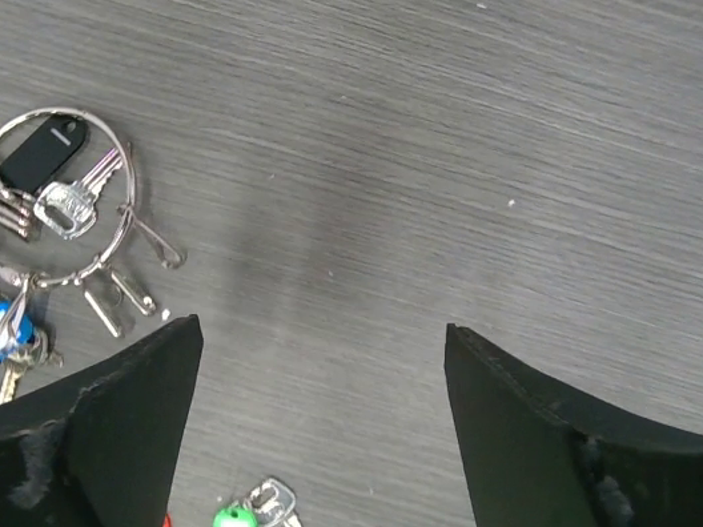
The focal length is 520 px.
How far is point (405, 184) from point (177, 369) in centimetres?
15.1

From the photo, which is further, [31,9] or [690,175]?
[690,175]

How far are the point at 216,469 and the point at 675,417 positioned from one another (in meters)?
0.23

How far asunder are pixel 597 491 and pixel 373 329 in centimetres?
18.6

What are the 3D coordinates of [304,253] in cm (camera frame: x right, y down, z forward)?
(-2.3, -0.5, 24.7)

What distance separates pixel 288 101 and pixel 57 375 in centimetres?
17.3

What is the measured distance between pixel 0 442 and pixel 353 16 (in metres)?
0.23

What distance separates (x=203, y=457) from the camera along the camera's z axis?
0.829 feet

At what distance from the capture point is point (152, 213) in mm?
242

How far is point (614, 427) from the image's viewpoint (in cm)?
7.6

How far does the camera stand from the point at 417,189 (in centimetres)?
24.7

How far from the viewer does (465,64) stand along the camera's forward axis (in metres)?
0.24

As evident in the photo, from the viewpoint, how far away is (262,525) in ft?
0.84

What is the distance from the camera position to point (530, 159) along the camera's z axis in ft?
0.81

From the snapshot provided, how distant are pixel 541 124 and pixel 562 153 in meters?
0.02

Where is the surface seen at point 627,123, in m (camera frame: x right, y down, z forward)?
(0.129, -0.066, 0.249)

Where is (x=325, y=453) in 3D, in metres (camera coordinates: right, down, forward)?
(-0.013, 0.094, 0.255)

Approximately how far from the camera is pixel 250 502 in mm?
254

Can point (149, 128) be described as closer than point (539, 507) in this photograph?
No

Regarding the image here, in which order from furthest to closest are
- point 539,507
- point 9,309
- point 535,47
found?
point 535,47
point 9,309
point 539,507

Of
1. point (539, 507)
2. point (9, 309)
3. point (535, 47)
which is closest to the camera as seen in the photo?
point (539, 507)

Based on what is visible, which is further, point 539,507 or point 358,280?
point 358,280

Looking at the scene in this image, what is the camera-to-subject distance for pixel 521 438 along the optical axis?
0.09 meters
